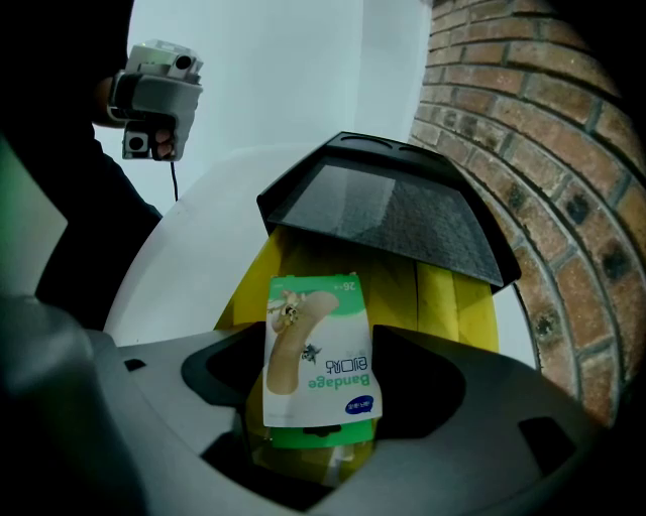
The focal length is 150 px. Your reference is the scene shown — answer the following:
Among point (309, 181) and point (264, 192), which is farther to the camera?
point (309, 181)

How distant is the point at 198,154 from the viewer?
39.4 centimetres

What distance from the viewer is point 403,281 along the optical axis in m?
0.13

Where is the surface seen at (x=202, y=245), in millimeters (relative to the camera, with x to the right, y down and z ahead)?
(-168, -12, 183)

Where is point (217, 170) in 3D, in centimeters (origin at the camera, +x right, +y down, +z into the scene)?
(-28.6, -22.9, 34.0)

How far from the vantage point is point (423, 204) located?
131 millimetres

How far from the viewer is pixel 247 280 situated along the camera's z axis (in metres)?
0.10

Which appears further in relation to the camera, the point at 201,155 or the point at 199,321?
the point at 201,155

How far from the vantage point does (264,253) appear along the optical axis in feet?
0.38

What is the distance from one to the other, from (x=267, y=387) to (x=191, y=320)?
0.398 ft

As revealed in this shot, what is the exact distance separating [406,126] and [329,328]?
2.064ft

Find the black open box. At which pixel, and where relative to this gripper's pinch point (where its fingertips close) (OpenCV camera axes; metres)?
(389, 212), offset (0.064, -0.088, 0.013)

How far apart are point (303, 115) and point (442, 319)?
0.59 metres

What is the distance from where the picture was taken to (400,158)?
16.4 cm

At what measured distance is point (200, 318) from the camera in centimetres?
12.6

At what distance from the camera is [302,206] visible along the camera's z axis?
0.394 feet

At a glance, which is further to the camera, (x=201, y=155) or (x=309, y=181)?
(x=201, y=155)

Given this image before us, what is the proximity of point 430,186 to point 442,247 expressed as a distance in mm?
102
